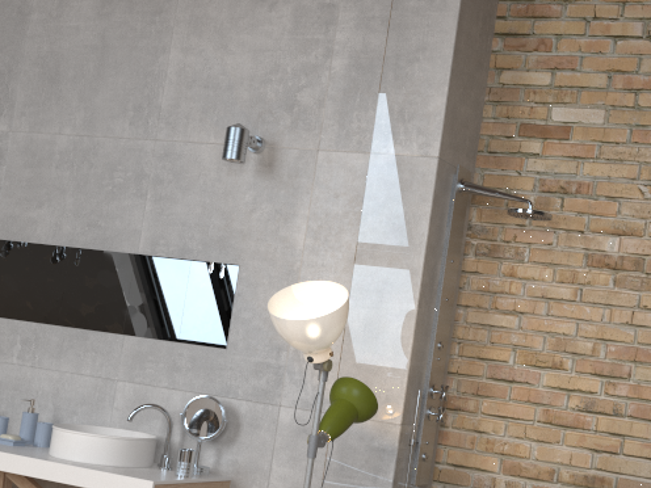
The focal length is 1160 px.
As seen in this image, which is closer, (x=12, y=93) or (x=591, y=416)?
(x=591, y=416)

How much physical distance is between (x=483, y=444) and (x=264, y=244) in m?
1.66

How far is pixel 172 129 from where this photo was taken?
5552mm

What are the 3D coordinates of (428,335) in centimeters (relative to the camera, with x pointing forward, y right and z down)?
(410, 36, 32)

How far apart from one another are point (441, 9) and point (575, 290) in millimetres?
1170

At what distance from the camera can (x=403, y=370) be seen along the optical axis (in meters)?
4.13

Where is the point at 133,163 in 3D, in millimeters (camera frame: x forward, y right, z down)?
(5624, -893, -376)

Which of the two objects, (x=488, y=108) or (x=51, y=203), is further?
(x=51, y=203)

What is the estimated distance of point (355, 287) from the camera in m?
4.27

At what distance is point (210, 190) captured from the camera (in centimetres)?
540

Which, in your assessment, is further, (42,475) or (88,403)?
(88,403)

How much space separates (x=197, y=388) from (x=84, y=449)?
58 cm

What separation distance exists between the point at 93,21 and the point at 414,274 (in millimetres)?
2521

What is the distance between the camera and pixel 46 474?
16.0 feet

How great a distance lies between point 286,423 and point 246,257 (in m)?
0.77

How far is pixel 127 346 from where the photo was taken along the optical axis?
5476 millimetres

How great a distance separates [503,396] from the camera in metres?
3.94

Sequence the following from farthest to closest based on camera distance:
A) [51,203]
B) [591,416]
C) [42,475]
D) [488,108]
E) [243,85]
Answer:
[51,203] > [243,85] > [42,475] > [488,108] > [591,416]

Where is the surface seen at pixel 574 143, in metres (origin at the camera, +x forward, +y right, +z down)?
(3.96, 0.86, -0.35)

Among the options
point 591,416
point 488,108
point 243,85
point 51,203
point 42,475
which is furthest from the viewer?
point 51,203

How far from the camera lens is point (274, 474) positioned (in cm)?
502

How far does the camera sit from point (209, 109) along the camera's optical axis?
5471 mm

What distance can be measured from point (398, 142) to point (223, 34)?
1538mm
